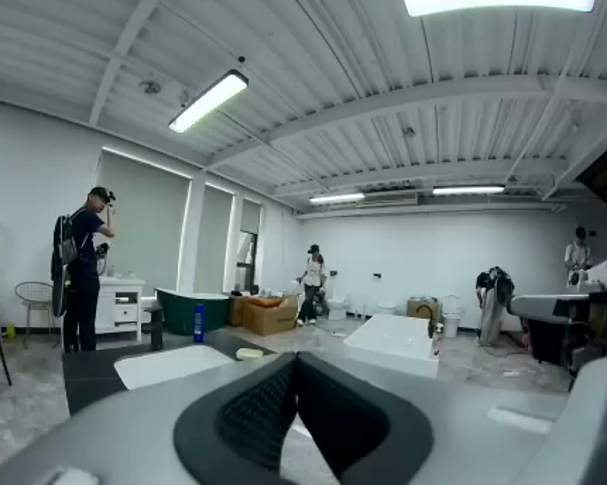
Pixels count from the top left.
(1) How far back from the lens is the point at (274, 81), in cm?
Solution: 183.6 cm.
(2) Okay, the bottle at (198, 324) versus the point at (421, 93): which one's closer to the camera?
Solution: The bottle at (198, 324).
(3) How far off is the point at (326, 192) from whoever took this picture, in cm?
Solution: 475.3 cm.
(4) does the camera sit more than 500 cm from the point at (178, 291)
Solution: No.
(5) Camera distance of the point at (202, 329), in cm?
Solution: 95.7 cm.
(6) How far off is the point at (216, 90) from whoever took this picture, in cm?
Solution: 152.9 cm.
